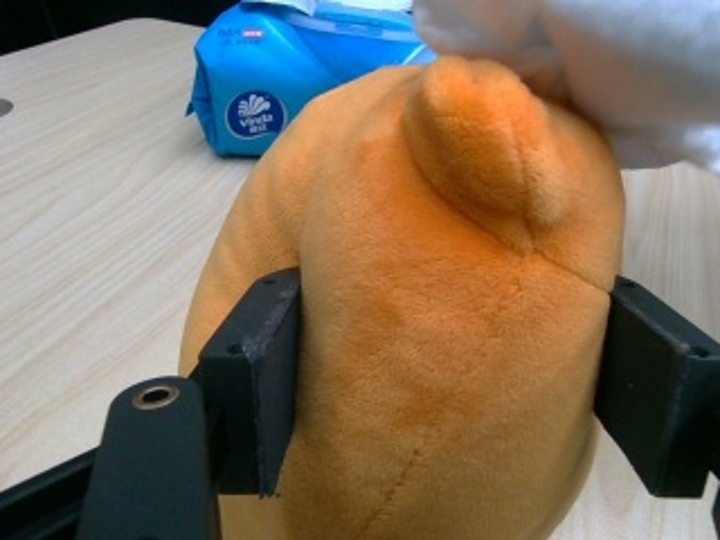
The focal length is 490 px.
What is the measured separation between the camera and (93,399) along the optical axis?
185 millimetres

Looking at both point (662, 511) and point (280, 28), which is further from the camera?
point (280, 28)

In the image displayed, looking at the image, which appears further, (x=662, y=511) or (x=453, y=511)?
(x=662, y=511)

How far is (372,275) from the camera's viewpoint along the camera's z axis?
0.075 m

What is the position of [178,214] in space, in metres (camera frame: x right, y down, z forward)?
(-0.098, -0.030, 0.273)

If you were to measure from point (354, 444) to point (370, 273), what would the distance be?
0.086ft

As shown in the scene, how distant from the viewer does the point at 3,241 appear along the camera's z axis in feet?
0.834

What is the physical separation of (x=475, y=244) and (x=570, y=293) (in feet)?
0.055

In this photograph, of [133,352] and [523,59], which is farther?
[133,352]

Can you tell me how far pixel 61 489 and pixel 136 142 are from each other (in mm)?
312

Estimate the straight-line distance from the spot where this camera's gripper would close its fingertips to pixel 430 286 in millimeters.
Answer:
40

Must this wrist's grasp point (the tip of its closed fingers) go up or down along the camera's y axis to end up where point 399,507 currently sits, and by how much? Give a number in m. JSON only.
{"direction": "down", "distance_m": 0.029}

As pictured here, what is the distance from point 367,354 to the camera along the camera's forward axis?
7.5cm

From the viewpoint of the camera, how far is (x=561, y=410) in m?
0.075

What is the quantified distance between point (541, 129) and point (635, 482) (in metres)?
0.148

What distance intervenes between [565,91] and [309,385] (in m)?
0.062

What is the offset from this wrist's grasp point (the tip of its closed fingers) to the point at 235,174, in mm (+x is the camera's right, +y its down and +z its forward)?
(-95, -65, 194)

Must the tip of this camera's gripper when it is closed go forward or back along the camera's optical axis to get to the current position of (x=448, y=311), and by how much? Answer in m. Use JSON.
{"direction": "back", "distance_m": 0.039}

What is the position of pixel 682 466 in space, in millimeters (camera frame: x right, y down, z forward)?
(48, 29, 69)

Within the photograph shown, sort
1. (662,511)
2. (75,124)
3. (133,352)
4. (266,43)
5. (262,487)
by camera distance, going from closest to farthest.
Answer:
(262,487)
(662,511)
(133,352)
(266,43)
(75,124)

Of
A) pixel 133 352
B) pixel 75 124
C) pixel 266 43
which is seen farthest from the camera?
pixel 75 124

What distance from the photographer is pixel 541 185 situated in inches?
2.67

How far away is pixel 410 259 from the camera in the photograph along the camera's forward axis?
73 millimetres

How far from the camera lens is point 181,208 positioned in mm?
277

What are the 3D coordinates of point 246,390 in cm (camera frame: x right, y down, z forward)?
(-1.5, 1.6, 6.7)

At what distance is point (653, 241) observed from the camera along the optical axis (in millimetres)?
263

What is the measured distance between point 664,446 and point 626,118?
1.97 inches
